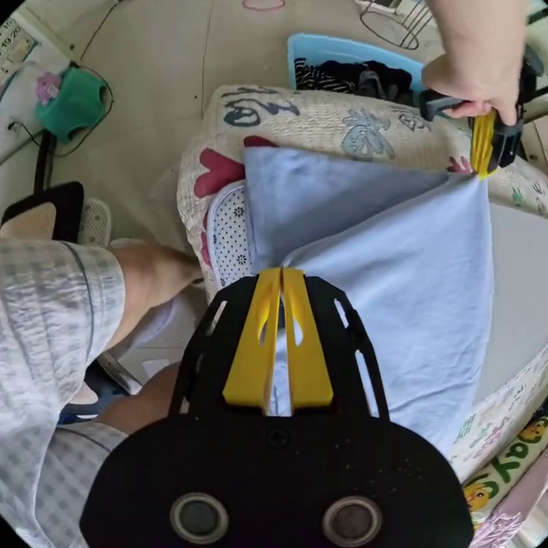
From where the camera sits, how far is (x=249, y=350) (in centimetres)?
7.5

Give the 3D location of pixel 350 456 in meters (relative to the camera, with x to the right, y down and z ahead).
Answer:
(0.018, 0.045, 0.038)

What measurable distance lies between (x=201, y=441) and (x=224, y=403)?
1.8cm

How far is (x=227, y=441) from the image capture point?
43 millimetres

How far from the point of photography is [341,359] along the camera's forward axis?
69mm

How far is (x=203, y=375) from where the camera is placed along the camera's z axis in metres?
0.065

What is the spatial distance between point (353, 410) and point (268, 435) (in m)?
0.027

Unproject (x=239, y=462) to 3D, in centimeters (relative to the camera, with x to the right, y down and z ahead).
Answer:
(-0.9, 4.5, 3.8)

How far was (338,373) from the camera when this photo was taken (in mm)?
65

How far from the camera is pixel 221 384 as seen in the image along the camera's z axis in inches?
2.48

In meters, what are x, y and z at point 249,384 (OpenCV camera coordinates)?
(-0.008, 0.036, 0.063)

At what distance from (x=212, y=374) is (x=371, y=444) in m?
0.054

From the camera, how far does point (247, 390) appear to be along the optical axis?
0.202 feet

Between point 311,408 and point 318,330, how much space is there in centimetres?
3.1

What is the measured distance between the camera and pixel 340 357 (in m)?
0.070

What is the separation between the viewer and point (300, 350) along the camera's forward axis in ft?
0.241

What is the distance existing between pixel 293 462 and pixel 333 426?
14 millimetres
